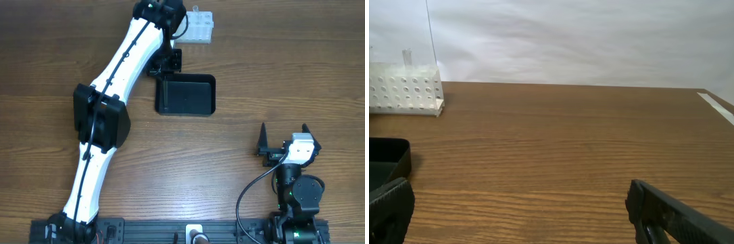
(1) Operator check: the rack at (392, 89) left or right of TCP?
Solution: Left.
(2) How far does the arm still need to advance before the fingertips are even with the rack at (392, 89)?
Solution: 345 mm.
